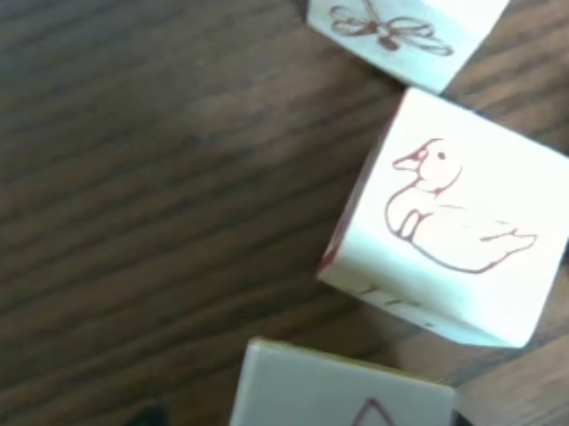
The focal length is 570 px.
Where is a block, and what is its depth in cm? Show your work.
Location: (452, 235)
Edge pixels: (359, 180), (556, 269)
Size in pixels = sqrt((556 - 359)^2 + (269 - 180)^2) = 216 px
True size ≈ 3.2 cm
Depth = focal length * true size / size in pixels = 570 * 3.2 / 216 = 8.4 cm
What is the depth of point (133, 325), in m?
0.107
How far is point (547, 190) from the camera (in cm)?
8.6
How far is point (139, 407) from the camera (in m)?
0.105
